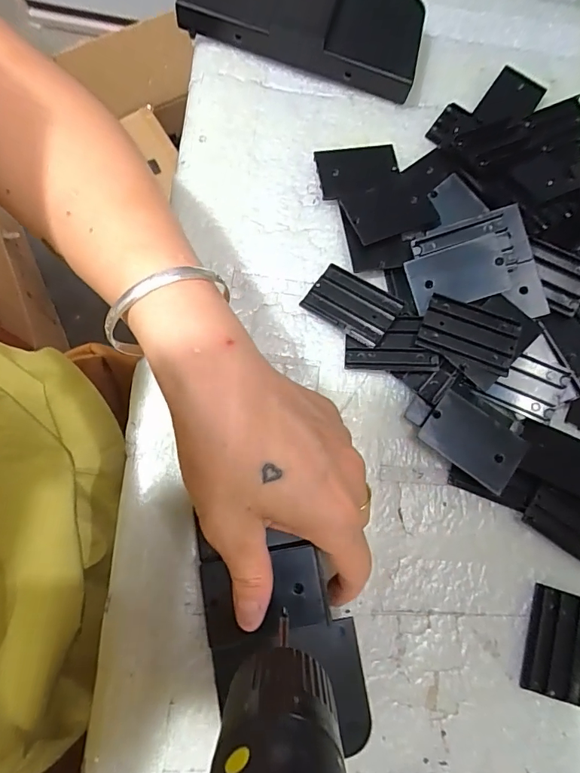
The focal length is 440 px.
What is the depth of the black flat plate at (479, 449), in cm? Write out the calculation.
Opposite edges: (431, 412), (515, 471)
Actual size ≈ 5.9 cm
Apparent size = √((515 - 431)² + (471 - 412)²) = 103 px
Distance = focal length × actual size / apparent size = 440 × 5.9 / 103 = 25.2 cm
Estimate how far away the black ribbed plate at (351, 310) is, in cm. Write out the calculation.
Opposite edges: (315, 282), (390, 327)
Actual size ≈ 5.4 cm
Apparent size = √((390 - 315)² + (327 - 282)²) = 87 px
Distance = focal length × actual size / apparent size = 440 × 5.4 / 87 = 27.3 cm
